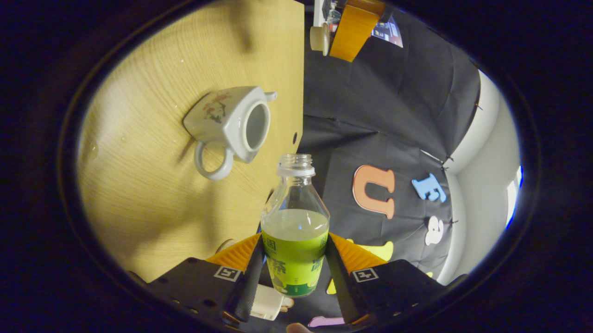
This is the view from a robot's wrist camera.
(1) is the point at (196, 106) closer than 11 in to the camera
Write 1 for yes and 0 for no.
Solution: 1
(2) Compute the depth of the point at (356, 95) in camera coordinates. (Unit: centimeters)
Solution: The depth is 71.9 cm.
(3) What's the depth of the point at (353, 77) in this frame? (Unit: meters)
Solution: I'd say 0.722 m.
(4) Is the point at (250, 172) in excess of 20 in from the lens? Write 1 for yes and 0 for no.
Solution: 0
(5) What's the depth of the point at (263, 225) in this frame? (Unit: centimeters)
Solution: Roughly 11.0 cm.
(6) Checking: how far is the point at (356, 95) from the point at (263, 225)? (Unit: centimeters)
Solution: Around 90.5 cm, point to point.
